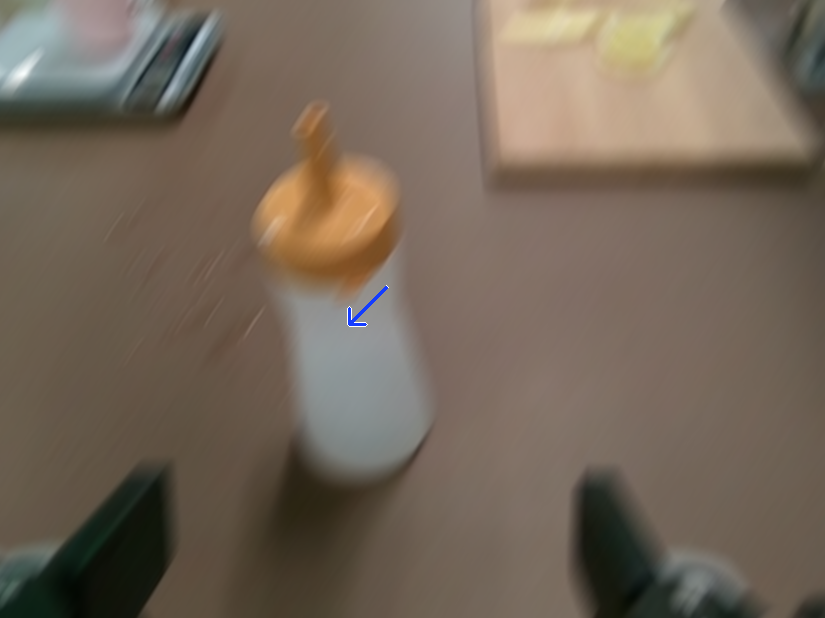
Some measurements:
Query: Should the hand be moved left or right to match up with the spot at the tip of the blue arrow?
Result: left
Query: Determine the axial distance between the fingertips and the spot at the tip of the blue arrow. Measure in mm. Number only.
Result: 125
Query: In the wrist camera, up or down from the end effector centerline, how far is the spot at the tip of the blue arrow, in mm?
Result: 9 up
